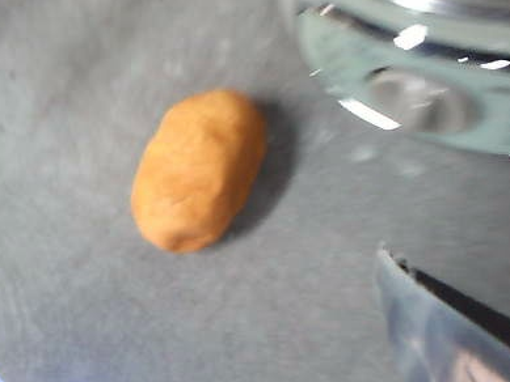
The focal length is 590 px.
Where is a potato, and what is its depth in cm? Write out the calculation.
Position in the image: (199, 168)
Edge pixels: (165, 249), (231, 90)
Apparent span = √((231 - 165)² + (249 - 90)²) = 172 px
Physical span ≈ 8.9 cm
Distance from the camera = focal length × physical span / apparent span = 590 × 8.9 / 172 = 30.5 cm
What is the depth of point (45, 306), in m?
0.352
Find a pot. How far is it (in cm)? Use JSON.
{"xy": [435, 102], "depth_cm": 21.4}
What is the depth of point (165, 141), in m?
0.301
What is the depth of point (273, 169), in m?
0.332
